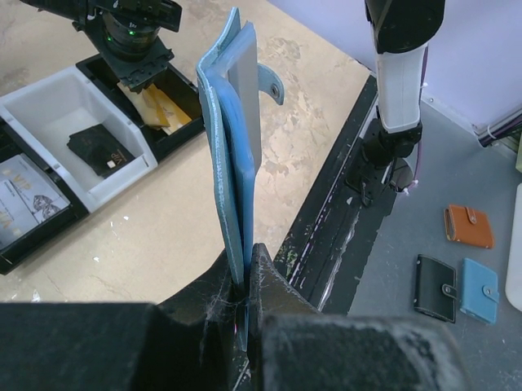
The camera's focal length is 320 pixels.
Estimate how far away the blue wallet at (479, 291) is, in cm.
64.0
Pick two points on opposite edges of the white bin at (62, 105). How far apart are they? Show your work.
Actual span ≈ 18.6 cm
Edge pixels: (33, 83), (128, 186)
Span in pixels = √((128 − 33)² + (186 − 83)²) = 140 px
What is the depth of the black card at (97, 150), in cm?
50.2
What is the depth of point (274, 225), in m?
0.550
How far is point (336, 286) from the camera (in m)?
0.534
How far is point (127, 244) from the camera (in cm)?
46.7
